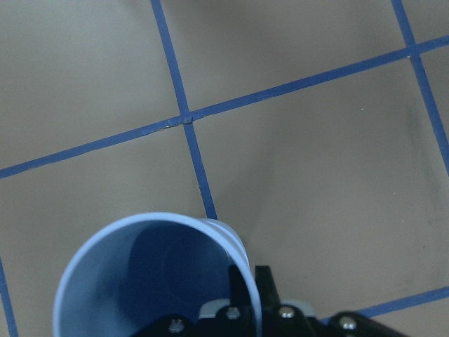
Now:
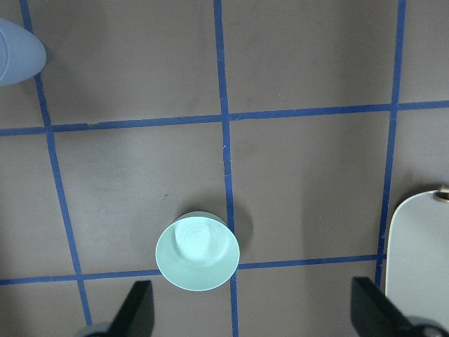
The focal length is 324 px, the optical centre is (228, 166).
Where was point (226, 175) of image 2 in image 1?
out of view
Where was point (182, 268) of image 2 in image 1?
out of view
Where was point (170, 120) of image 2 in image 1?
[412, 299]
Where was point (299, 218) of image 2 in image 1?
out of view
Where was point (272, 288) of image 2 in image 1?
out of view
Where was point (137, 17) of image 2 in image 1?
[344, 176]
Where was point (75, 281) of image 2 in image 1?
out of view
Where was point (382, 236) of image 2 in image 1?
out of view
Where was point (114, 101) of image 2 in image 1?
[331, 288]
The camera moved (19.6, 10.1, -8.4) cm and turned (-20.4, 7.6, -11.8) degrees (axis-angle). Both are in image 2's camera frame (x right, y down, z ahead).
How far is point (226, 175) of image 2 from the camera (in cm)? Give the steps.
Match in image 1: out of view, so can't triangulate
Estimated depth ≈ 47.2 cm
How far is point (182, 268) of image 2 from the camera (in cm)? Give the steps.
Match in image 1: out of view, so can't triangulate
Estimated depth ≈ 49.6 cm
